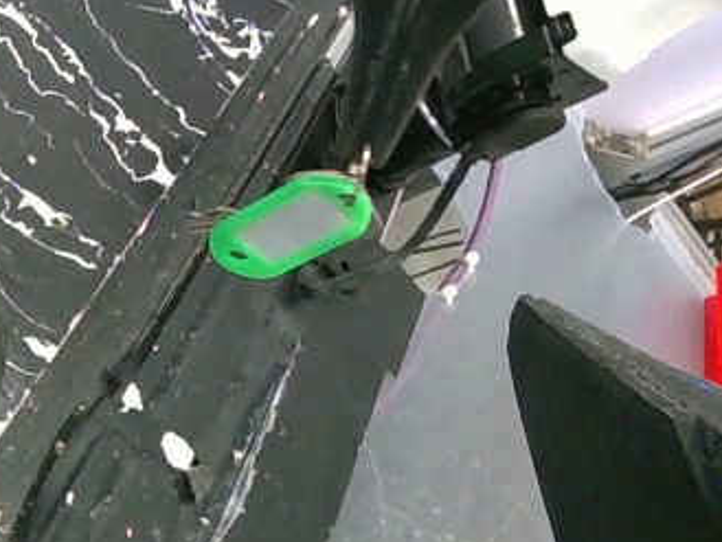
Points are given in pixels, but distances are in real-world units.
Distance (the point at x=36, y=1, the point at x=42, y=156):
7.6 centimeters
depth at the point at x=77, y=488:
31.1 centimeters
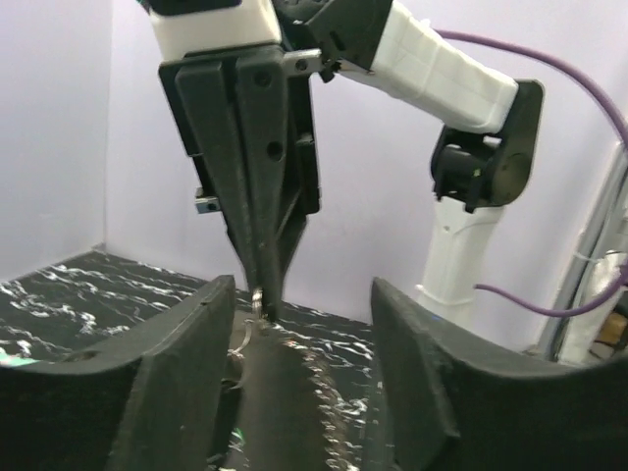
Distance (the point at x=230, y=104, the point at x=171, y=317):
11.8 centimeters
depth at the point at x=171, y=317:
9.9 centimeters
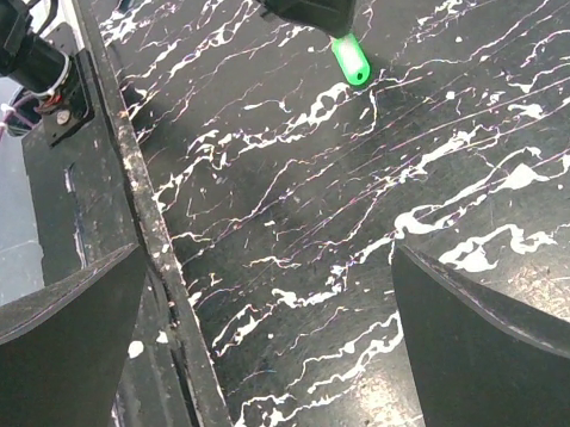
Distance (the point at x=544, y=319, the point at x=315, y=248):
26.0 centimeters
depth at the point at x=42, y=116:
56.7 centimeters
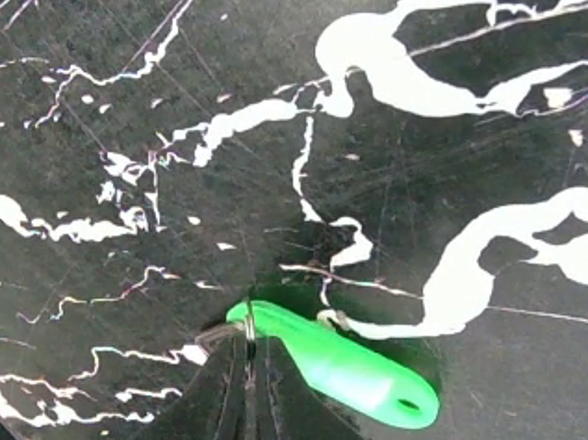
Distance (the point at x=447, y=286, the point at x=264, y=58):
5.4 centimeters
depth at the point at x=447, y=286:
13.6 centimeters
